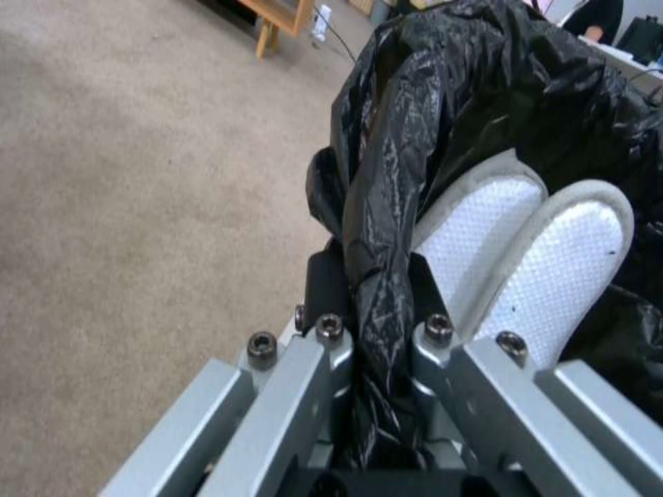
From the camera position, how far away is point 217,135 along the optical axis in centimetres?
105.7

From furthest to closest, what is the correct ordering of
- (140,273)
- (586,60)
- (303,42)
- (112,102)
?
(303,42), (112,102), (140,273), (586,60)

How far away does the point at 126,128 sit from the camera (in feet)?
2.90

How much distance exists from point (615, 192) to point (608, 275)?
1.50 inches

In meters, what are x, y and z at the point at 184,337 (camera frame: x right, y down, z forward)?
(-0.269, 0.122, 0.619)

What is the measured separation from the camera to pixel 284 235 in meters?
0.92

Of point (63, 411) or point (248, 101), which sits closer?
point (63, 411)

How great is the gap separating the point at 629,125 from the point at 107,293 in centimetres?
71.1

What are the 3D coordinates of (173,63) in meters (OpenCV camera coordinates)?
(-0.568, -0.503, 1.206)

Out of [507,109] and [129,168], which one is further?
[129,168]

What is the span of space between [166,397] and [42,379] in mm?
167

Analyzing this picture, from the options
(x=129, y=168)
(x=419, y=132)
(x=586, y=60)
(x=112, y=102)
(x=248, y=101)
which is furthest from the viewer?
(x=248, y=101)

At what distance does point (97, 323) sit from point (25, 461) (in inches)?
6.85

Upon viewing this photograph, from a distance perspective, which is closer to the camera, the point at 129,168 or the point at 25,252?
the point at 25,252

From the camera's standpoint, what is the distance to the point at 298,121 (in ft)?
4.56

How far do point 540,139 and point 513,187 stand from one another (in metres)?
0.03

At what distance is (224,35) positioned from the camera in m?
1.58

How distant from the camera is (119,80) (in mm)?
996

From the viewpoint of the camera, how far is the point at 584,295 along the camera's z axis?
19.8 centimetres

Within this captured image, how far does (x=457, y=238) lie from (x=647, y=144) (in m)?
0.10

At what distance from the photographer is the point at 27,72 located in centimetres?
84.3

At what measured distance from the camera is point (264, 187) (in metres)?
1.01

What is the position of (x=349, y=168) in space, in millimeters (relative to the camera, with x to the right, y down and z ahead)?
(7, -24, 137)
